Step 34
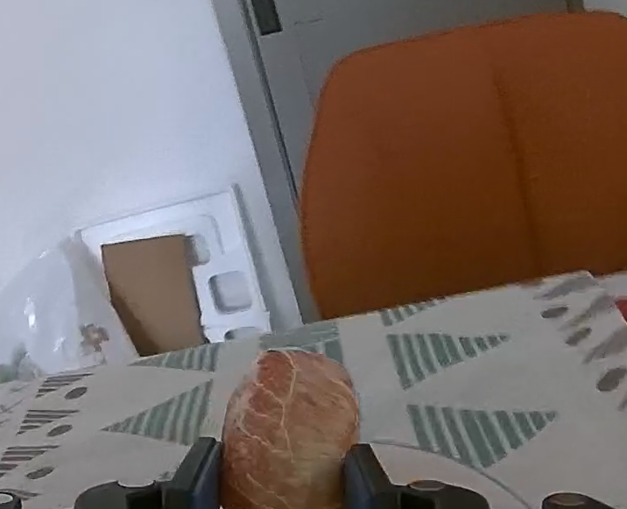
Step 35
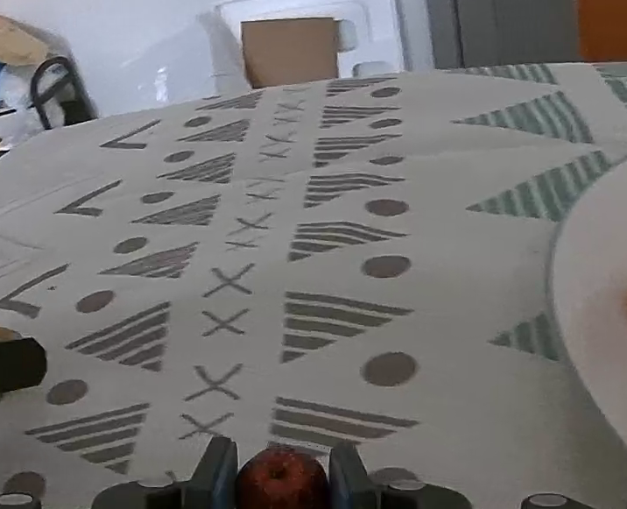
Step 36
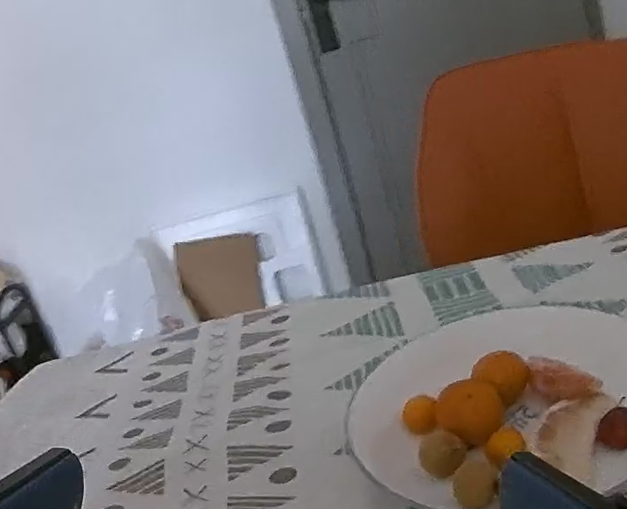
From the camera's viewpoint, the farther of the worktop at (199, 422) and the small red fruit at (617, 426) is the worktop.
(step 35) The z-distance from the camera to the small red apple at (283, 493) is 4.5 inches.
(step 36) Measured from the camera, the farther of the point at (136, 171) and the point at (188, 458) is the point at (136, 171).
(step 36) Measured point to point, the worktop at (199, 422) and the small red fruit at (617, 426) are 12.2 inches apart.
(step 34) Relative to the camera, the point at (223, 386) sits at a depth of 16.3 inches.
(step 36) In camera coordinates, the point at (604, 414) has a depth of 14.4 inches.
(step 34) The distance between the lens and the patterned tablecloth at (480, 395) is 13.4 inches.
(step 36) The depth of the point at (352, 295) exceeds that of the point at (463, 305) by 3.4 inches.
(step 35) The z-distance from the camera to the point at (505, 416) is 7.6 inches.
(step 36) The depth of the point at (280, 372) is 21.3 inches.
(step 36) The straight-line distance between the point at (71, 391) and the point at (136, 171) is 53.0 inches.
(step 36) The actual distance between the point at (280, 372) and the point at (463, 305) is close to 6.7 inches.
